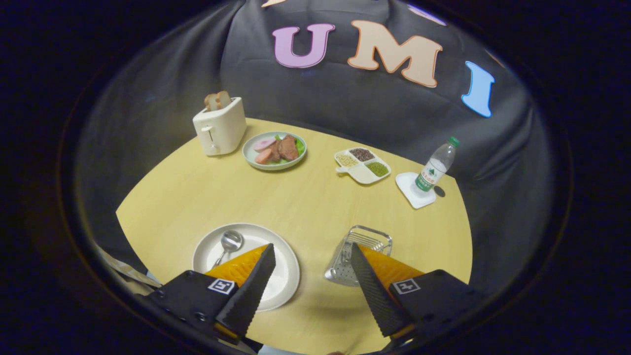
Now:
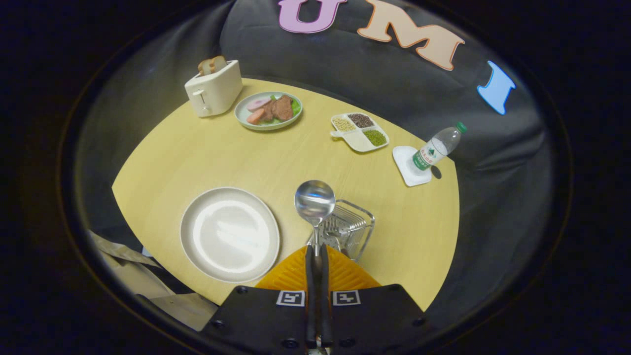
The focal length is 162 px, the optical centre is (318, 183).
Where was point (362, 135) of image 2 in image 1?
[365, 168]
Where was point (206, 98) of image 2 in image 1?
[214, 135]
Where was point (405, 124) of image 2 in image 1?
[403, 152]
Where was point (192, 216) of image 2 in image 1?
[205, 250]
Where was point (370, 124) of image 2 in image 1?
[371, 157]
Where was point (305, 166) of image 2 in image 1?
[316, 202]
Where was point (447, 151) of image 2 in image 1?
[445, 167]
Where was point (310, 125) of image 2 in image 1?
[315, 164]
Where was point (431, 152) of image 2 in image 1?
[431, 172]
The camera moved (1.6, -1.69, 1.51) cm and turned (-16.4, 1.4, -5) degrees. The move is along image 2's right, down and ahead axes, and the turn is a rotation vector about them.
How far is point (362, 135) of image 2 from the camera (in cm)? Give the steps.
Same point in image 1: (365, 168)
Lens distortion: too large to triangulate
Estimated depth ≈ 43.5 cm
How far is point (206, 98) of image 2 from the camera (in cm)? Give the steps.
Same point in image 1: (214, 135)
Lens distortion: too large to triangulate
Estimated depth ≈ 32.7 cm
